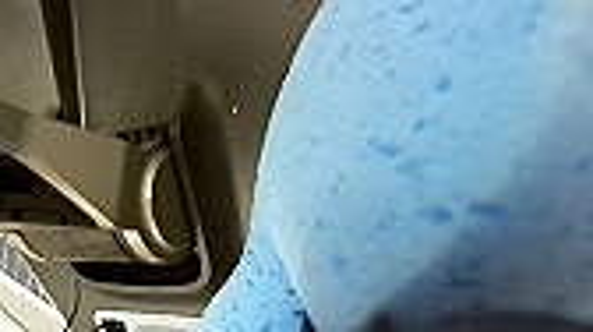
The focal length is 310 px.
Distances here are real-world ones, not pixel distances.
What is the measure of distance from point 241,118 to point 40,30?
0.958ft

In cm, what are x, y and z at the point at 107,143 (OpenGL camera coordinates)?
(-14.6, 2.1, -24.9)

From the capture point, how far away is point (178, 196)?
0.314m

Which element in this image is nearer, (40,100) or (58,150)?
(58,150)

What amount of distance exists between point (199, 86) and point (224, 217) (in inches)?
5.89

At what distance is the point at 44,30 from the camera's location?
38.7cm

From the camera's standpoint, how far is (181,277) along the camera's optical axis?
37.9 centimetres

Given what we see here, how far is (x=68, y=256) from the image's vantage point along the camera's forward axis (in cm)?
31.9

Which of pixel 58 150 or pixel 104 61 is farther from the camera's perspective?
pixel 104 61

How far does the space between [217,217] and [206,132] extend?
95mm

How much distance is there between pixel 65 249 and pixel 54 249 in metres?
0.014

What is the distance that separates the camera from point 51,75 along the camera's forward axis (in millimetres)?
395

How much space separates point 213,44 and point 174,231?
20.4cm

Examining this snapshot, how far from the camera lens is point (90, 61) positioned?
413mm

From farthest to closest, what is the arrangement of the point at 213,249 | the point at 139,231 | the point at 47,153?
the point at 213,249
the point at 139,231
the point at 47,153

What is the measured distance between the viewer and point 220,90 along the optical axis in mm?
342

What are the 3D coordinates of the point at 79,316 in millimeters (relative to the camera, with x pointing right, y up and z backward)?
(-312, -220, -458)

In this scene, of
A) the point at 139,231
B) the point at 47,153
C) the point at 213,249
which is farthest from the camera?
the point at 213,249

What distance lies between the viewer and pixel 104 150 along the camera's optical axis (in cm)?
24.7

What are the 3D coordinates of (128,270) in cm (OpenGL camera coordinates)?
(-21.4, -13.6, -41.3)

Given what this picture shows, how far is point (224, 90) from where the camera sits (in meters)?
0.341

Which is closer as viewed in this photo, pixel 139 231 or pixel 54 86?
pixel 139 231

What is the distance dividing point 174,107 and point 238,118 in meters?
0.109
